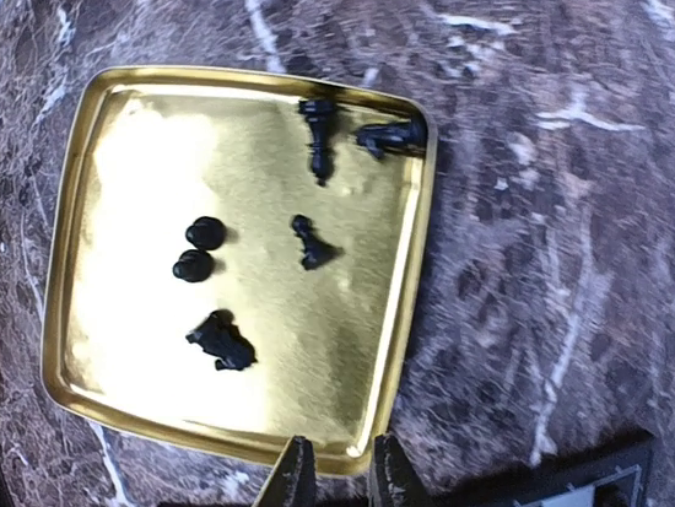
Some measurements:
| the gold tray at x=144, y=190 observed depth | 18.7 centimeters |
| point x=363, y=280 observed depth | 18.8 centimeters |
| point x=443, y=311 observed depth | 19.0 centimeters |
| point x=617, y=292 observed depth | 18.9 centimeters |
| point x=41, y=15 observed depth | 18.8 centimeters |
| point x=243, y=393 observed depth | 18.9 centimeters |
